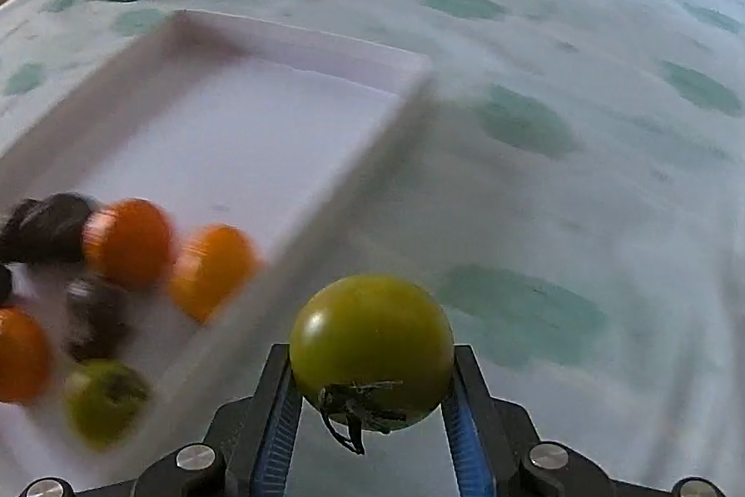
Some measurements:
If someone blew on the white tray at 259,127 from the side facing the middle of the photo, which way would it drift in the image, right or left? left
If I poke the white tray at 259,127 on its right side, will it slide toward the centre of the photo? no
